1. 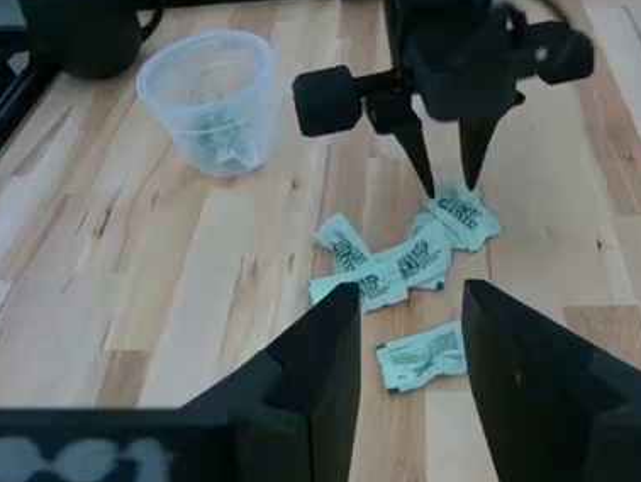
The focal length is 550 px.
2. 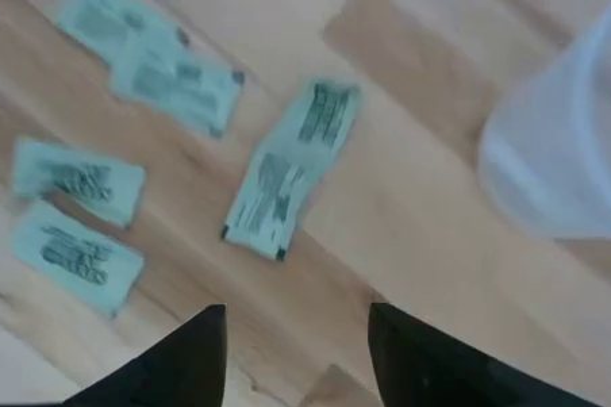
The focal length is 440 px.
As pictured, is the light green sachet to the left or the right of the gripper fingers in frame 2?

left

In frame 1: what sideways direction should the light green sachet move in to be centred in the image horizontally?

left

